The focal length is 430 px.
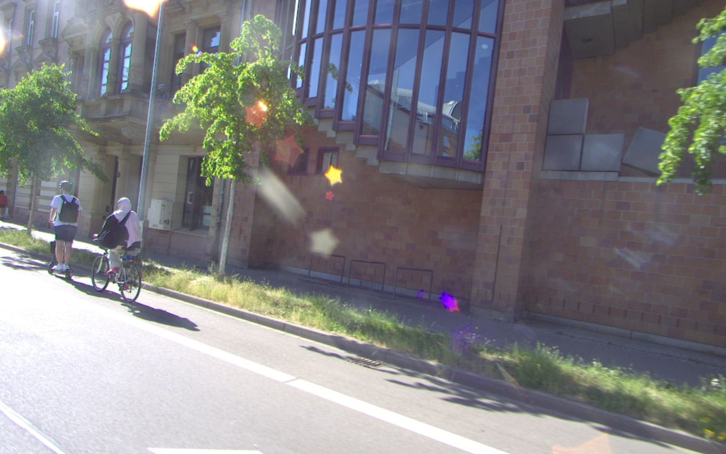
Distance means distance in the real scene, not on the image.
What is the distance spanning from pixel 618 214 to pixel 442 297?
4.47 m

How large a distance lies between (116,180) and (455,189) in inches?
599

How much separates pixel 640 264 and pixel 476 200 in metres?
3.85

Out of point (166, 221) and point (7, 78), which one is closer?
point (166, 221)

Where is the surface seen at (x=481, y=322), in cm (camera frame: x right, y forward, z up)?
(255, 910, -198)

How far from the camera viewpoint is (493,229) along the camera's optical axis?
376 inches

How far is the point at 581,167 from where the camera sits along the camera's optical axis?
965 cm

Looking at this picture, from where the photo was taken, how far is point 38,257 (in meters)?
12.3

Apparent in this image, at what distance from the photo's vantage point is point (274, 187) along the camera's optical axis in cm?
1443

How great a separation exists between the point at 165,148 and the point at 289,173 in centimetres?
525

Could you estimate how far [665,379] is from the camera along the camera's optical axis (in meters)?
6.02

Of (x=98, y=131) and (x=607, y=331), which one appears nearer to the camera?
(x=607, y=331)

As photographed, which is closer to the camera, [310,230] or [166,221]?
[310,230]

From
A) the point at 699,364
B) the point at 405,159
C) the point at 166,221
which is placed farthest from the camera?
the point at 166,221

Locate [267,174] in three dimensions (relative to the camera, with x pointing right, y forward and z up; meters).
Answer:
(-3.12, 14.16, 1.63)

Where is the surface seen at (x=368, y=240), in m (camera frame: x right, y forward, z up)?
(0.17, 12.52, -0.39)

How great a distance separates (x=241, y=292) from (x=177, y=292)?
150cm

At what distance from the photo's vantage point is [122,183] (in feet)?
57.4

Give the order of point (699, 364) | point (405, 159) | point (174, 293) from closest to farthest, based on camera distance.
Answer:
1. point (699, 364)
2. point (174, 293)
3. point (405, 159)

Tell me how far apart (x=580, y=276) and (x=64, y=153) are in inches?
643

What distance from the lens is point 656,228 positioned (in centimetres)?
872

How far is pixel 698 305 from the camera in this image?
823 cm

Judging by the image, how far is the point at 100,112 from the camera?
16939 mm
